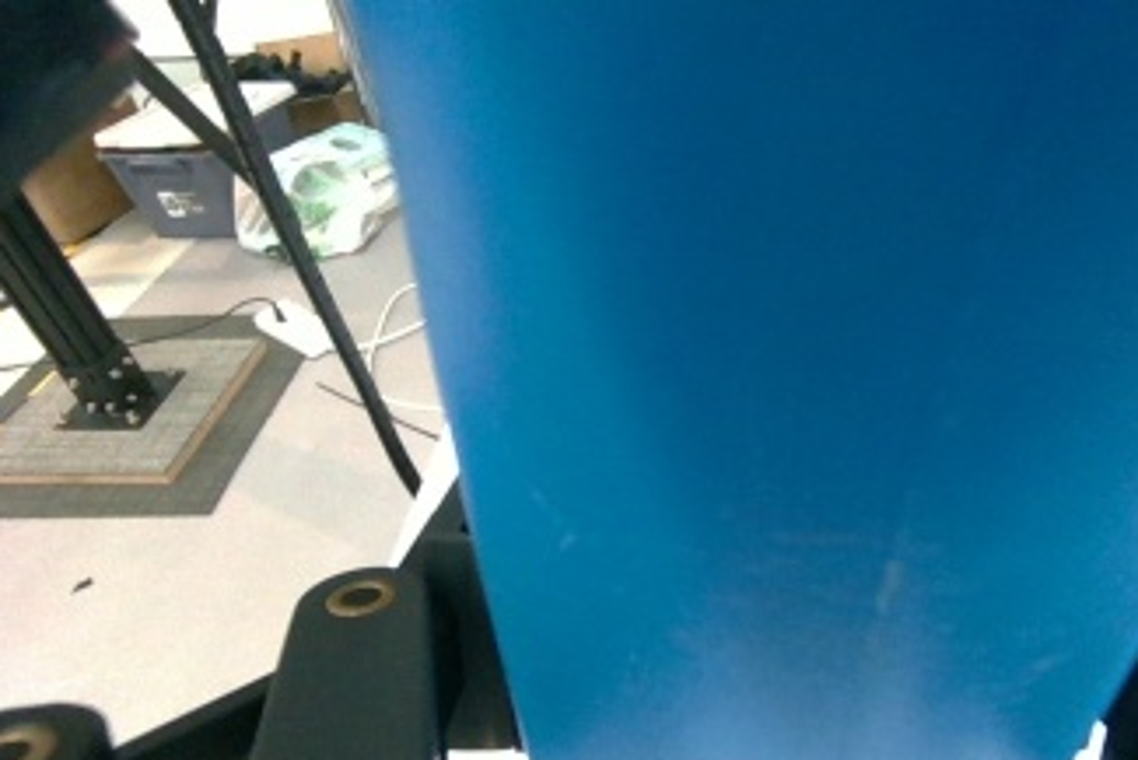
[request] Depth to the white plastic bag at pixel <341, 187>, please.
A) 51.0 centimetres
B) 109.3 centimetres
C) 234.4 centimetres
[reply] C
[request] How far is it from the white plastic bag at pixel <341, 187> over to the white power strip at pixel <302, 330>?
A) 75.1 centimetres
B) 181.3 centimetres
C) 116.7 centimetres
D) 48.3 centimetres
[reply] A
